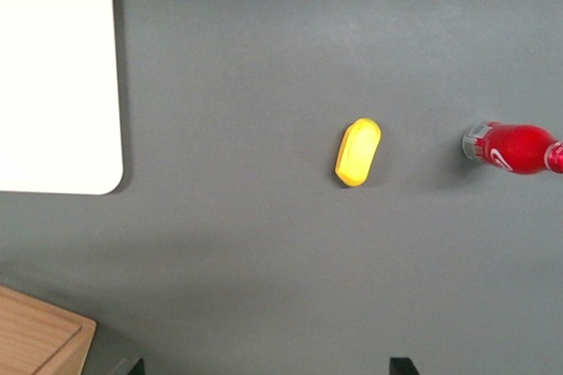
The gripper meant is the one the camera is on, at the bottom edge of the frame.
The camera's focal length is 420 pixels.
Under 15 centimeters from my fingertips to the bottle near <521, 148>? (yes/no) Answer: no
